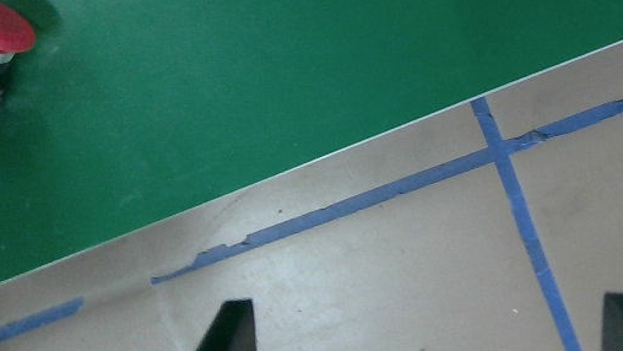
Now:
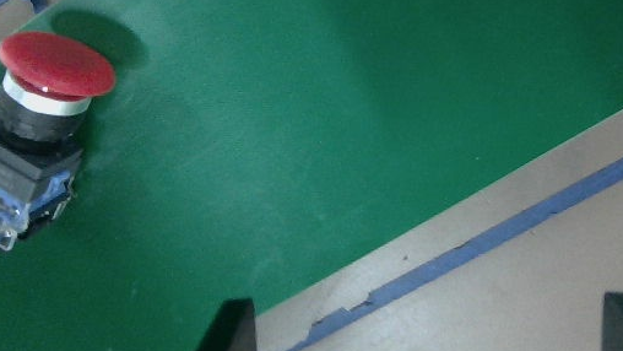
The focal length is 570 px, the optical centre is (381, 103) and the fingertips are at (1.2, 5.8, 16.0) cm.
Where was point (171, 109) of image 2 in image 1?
[75, 71]
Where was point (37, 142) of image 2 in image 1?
out of view
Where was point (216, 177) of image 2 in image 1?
[103, 128]
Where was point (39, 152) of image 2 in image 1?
out of view
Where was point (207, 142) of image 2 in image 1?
[99, 101]
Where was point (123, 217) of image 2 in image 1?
[27, 147]
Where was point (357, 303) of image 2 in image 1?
[236, 242]
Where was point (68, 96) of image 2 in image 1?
out of view
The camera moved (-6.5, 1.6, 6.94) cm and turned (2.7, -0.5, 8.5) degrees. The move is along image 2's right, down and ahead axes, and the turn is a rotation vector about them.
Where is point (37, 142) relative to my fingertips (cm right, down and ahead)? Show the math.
In image 1: out of view, so can't triangulate
Depth ~ 22.4 cm
Right of the camera = (x - centre x) * depth / focal length = (37 - 381) * 22.4 / 570 = -13.5 cm
Down from the camera = (y - centre y) * depth / focal length = (142 - 103) * 22.4 / 570 = 1.5 cm
From the fingertips = (right, down, depth) - fingertips = (-13.5, 1.5, 22.4) - (1.2, 5.8, 16.0) = (-14.7, -4.3, 6.4) cm
Would the fingertips close on that exact spot? no
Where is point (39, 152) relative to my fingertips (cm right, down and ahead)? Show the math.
In image 1: out of view, so can't triangulate
Depth ~ 22.5 cm
Right of the camera = (x - centre x) * depth / focal length = (39 - 381) * 22.5 / 570 = -13.5 cm
Down from the camera = (y - centre y) * depth / focal length = (152 - 103) * 22.5 / 570 = 1.9 cm
From the fingertips = (right, down, depth) - fingertips = (-13.5, 1.9, 22.5) - (1.2, 5.8, 16.0) = (-14.7, -3.9, 6.5) cm
Would the fingertips close on that exact spot? no
